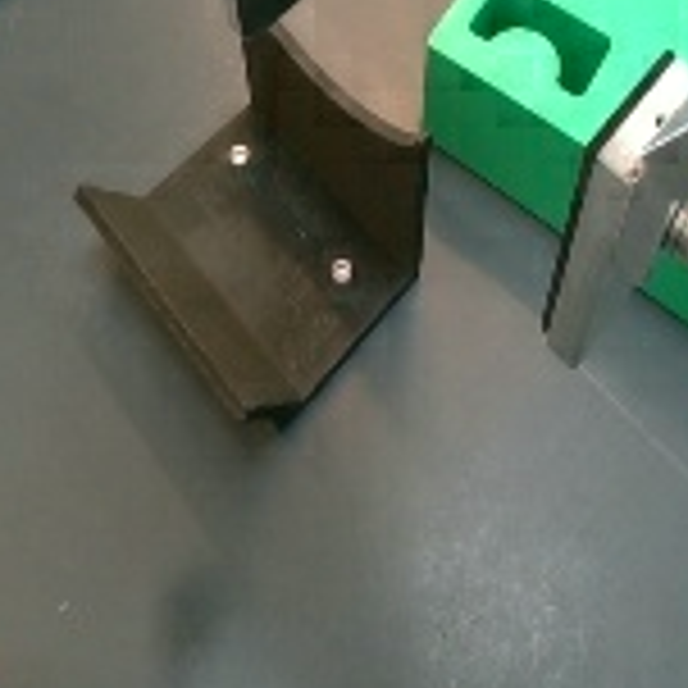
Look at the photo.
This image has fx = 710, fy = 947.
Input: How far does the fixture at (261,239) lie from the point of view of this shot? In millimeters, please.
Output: 343 mm
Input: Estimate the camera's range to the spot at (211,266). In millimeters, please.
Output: 338 mm
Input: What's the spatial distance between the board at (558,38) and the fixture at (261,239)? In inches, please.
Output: 6.7 in
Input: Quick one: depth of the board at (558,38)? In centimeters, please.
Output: 35.3 cm
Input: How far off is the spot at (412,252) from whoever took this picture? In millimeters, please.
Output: 325 mm
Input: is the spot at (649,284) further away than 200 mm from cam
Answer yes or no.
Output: Yes
